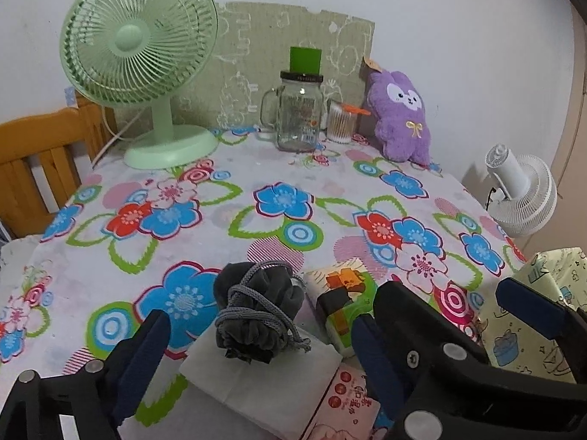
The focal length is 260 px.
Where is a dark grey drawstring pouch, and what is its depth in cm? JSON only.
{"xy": [257, 297], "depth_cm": 14.0}
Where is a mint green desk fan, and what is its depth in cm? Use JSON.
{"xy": [139, 33], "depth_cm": 20.9}
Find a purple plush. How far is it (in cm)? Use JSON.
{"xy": [402, 131], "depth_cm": 41.8}
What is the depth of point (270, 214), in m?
0.302
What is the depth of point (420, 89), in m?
0.478
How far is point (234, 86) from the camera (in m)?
0.472
